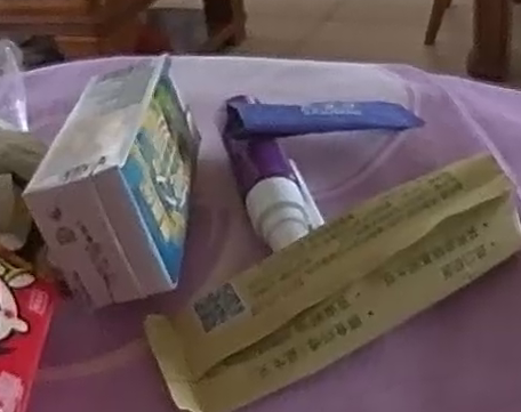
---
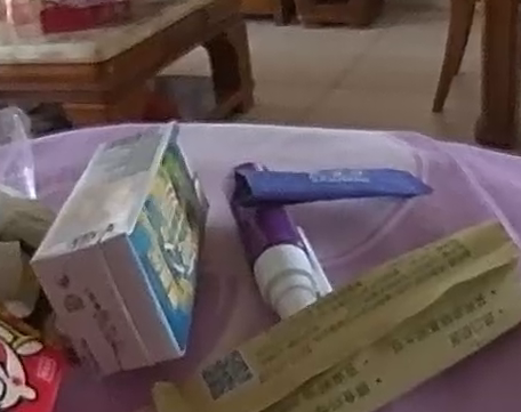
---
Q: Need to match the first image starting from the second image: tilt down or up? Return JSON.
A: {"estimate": "down"}
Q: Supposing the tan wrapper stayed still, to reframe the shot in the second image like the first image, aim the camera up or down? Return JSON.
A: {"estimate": "down"}
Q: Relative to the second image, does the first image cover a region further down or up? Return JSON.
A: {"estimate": "down"}
